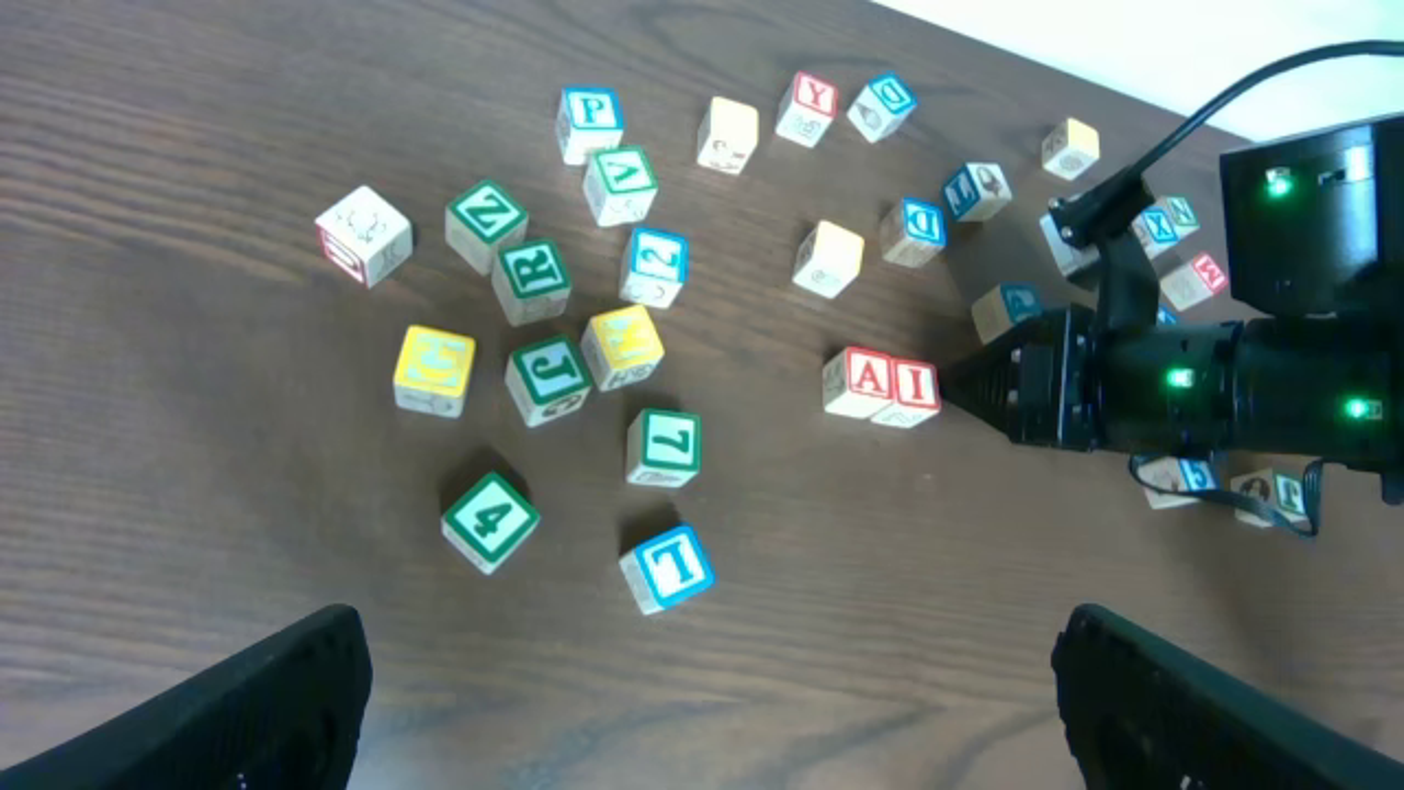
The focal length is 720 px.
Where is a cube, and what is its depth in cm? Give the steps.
Location: (665, 567)
Edge pixels: (651, 539), (682, 600)
Apparent size = sqrt((682 - 651)^2 + (600 - 539)^2) = 68 px
Actual size ≈ 3.0 cm
Distance from the camera = focal length * actual size / apparent size = 720 * 3.0 / 68 = 31.8 cm
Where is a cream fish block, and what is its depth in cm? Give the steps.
Location: (729, 132)
Edge pixels: (716, 170), (739, 103)
Apparent size = sqrt((739 - 716)^2 + (170 - 103)^2) = 71 px
Actual size ≈ 4.2 cm
Distance from the camera = focal length * actual size / apparent size = 720 * 4.2 / 71 = 42.6 cm
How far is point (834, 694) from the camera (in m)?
0.359
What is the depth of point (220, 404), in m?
0.311
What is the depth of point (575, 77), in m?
0.444
